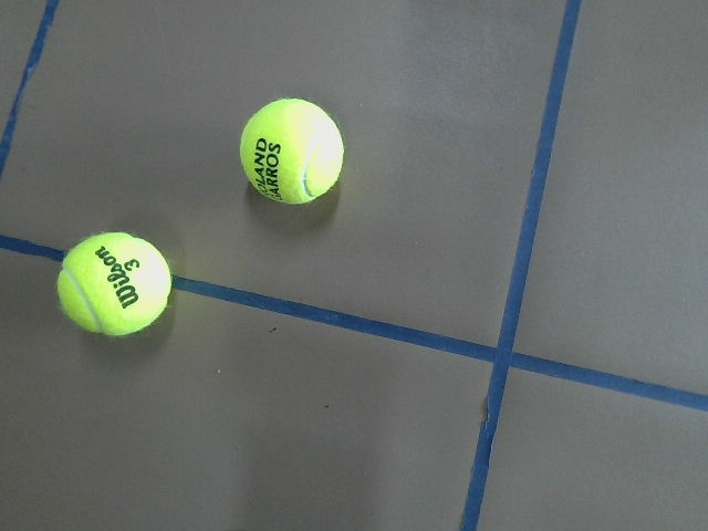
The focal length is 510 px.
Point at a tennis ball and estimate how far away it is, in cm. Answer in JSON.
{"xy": [291, 141], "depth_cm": 30.9}
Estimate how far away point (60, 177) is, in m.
0.390
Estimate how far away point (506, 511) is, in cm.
33.4
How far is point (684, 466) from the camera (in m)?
0.328
